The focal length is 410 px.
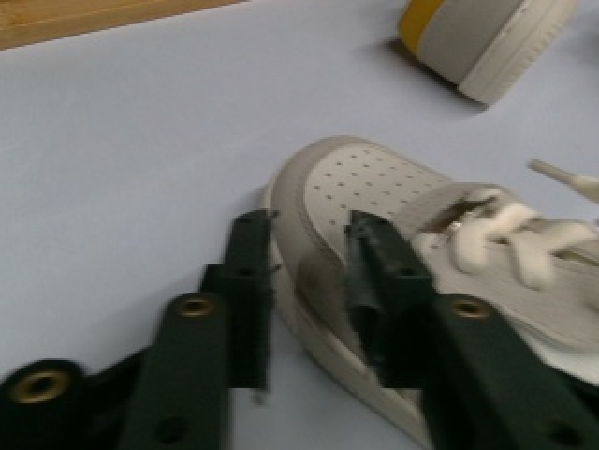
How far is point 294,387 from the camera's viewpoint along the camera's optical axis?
0.426ft

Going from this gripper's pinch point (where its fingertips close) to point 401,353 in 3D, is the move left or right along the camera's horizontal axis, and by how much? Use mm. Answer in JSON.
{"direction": "right", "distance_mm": 17}

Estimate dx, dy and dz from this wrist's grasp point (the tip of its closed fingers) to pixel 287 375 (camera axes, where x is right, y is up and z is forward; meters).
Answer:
(-0.007, -0.041, 0.017)

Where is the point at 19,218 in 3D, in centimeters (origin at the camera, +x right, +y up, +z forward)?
(-10.0, 0.2, 13.8)

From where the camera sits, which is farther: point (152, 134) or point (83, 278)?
point (152, 134)

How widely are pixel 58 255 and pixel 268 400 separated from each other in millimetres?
86

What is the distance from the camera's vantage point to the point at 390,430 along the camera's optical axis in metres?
0.128

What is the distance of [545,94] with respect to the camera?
0.257 meters

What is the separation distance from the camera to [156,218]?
15.1 cm

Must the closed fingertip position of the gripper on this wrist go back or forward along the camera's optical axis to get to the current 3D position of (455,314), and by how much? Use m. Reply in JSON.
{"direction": "back", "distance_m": 0.043}

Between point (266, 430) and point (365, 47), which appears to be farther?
point (365, 47)

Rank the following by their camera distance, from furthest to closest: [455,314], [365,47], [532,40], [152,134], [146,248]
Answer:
[365,47] > [532,40] > [152,134] > [146,248] > [455,314]

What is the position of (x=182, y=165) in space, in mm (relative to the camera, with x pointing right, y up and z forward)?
(-49, 25, 167)

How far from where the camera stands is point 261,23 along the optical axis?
23.4 centimetres

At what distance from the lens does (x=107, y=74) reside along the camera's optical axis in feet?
0.607

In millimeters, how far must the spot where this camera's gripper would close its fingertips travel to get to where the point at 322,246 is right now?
11

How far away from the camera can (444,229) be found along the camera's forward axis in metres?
0.132

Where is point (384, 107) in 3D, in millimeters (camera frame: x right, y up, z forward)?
(44, 61, 216)

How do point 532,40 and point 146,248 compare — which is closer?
point 146,248

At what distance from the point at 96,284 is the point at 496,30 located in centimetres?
20.7

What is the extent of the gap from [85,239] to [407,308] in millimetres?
116

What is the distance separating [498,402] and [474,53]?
0.645 ft

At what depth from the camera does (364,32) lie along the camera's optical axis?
0.251m

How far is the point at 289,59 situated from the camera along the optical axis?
0.725ft

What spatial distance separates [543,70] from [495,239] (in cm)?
20.0

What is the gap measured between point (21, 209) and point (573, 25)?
38.5cm

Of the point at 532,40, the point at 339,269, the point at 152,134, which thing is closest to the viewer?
the point at 339,269
